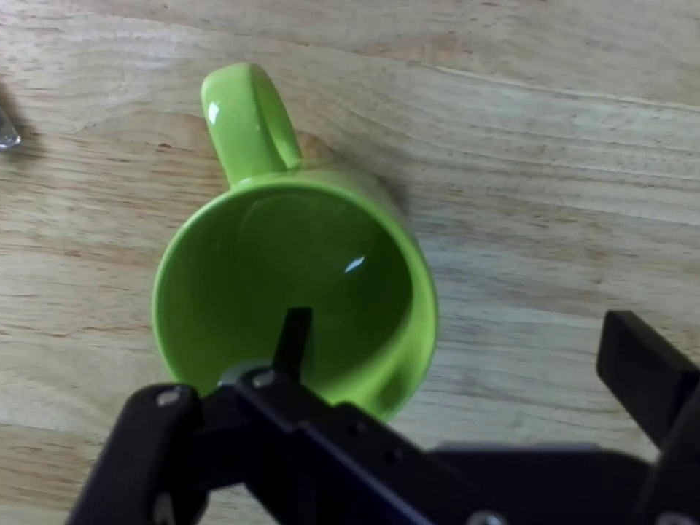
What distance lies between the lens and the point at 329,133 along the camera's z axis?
0.24 metres

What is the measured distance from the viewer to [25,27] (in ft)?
0.75

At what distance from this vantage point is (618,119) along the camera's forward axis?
23.2cm

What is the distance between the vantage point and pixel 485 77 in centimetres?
22.9

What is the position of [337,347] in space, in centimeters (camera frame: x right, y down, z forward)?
(-0.5, 3.6, 22.4)

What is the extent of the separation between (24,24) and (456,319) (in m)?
0.23

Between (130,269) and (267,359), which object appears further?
(130,269)

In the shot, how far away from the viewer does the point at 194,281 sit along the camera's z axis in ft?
0.60

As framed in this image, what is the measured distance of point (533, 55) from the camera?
226mm

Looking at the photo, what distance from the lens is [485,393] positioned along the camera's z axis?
27.0cm

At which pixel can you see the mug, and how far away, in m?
(299, 240), 0.245 m

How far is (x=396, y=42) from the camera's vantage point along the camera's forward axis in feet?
0.74

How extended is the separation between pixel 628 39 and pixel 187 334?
212 mm

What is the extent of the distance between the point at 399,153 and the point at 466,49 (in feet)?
0.17

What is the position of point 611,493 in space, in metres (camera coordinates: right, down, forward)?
(0.042, 0.037, 0.085)

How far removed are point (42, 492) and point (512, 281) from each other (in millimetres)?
273

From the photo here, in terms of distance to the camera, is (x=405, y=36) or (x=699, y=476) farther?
(x=405, y=36)
